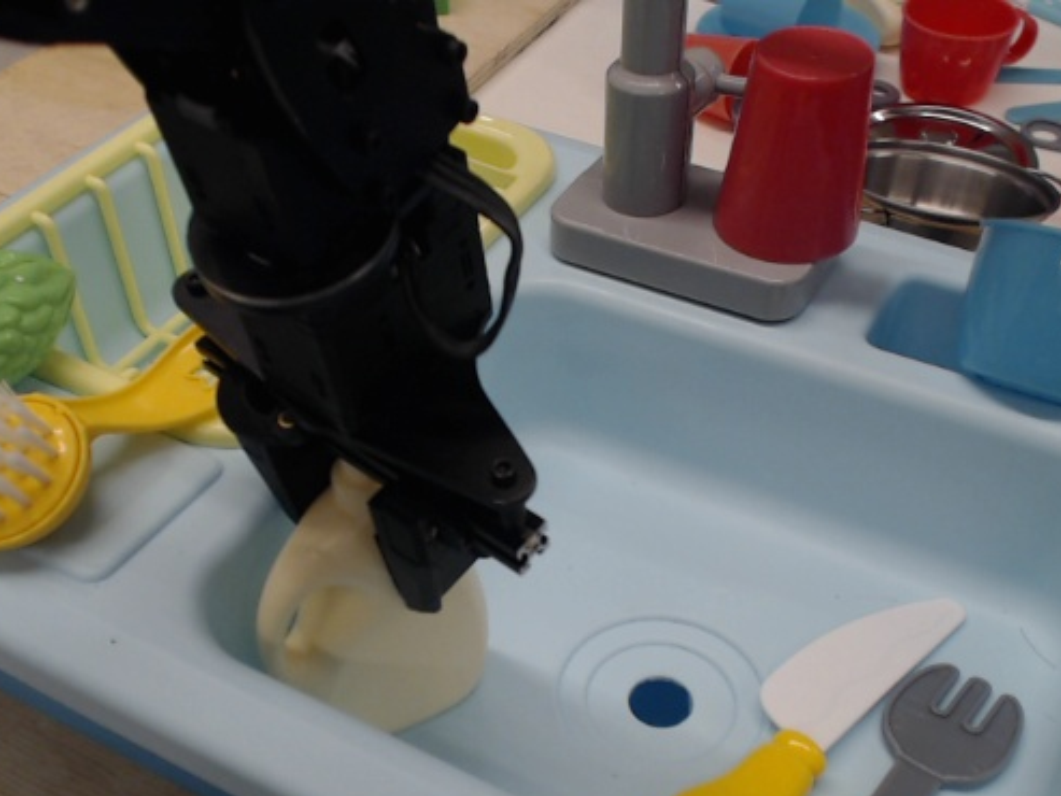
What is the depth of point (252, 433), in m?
0.300
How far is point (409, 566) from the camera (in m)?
0.290
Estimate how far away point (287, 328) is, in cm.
25.0
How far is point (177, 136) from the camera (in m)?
0.222
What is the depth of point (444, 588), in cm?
31.8
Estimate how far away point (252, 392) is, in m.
0.297
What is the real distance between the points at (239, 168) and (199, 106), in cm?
1.2
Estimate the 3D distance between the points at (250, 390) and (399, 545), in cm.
5.1
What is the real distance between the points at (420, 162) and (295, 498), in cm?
11.4
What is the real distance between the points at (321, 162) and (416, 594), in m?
0.115
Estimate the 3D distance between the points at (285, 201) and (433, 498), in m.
0.078
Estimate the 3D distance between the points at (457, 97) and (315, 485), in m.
0.121
